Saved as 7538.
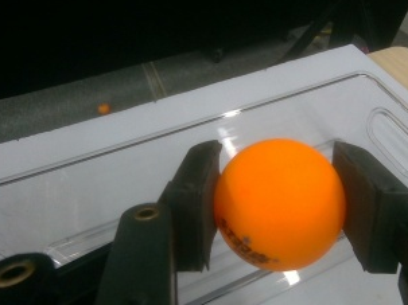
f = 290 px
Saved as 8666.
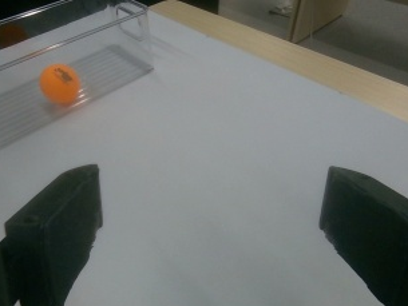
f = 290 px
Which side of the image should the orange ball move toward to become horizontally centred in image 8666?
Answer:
Right.
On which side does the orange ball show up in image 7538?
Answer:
Right.
